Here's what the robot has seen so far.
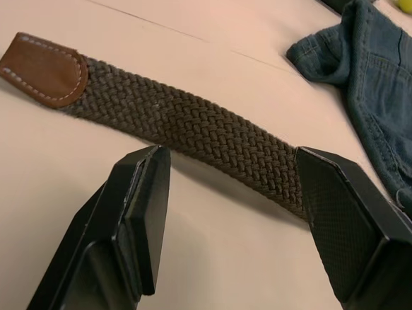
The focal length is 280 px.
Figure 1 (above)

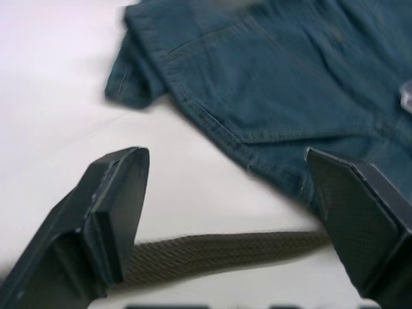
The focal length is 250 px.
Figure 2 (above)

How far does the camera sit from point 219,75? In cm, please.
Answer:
Roughly 27.7 centimetres.
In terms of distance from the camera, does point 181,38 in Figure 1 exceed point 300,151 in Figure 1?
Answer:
Yes.
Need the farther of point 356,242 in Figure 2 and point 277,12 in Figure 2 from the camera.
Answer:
I think point 277,12 in Figure 2.
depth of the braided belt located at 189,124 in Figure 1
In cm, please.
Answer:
I'd say 13.8 centimetres.
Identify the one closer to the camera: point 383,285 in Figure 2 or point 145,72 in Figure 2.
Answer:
Should be point 383,285 in Figure 2.
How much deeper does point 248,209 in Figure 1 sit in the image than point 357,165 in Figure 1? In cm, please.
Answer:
Approximately 7.1 centimetres.
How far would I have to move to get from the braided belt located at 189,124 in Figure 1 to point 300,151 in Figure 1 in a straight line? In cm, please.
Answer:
Estimated: 6.2 centimetres.
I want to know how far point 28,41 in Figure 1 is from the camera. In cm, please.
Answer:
Somewhere near 11.9 centimetres.
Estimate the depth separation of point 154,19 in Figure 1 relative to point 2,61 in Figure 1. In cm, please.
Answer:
7.3 centimetres.
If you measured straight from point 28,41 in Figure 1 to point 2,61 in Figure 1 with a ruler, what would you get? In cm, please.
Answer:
1.3 centimetres
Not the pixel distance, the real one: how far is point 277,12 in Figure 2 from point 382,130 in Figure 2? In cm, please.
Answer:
Best guess: 20.3 centimetres.
